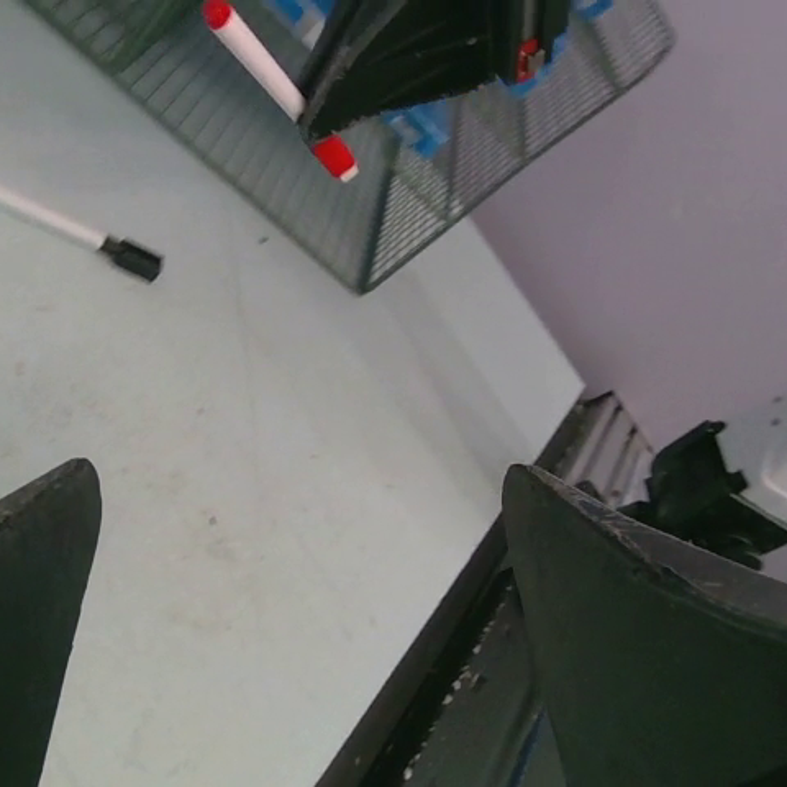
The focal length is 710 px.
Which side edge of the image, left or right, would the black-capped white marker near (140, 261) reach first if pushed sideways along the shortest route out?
left
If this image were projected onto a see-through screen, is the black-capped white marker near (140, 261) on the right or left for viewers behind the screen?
right
